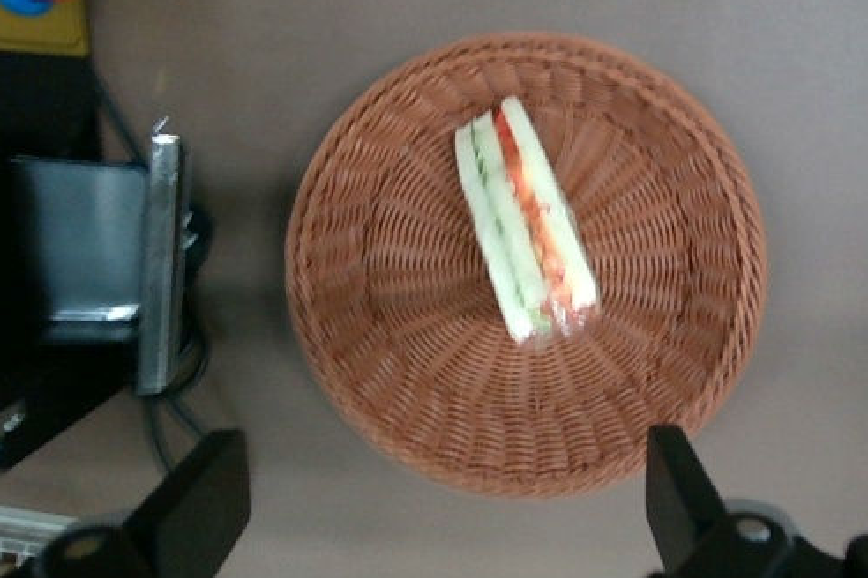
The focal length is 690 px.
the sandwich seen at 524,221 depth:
37.3 cm.
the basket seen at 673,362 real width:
29.2 cm.
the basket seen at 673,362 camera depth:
45.7 cm.
